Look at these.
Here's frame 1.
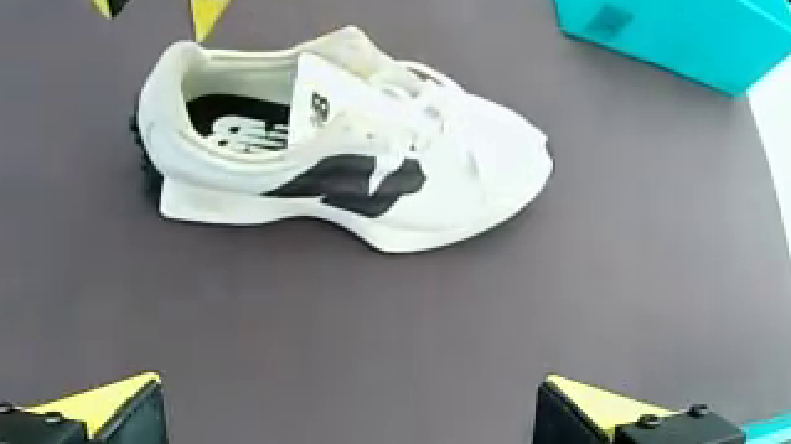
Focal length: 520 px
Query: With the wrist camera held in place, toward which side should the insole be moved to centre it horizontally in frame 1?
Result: right
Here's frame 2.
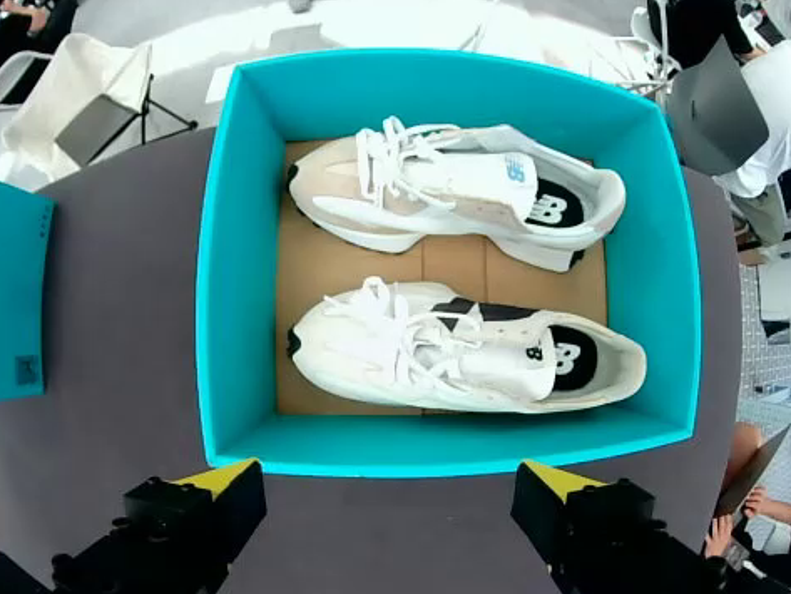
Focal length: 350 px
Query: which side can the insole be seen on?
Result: right
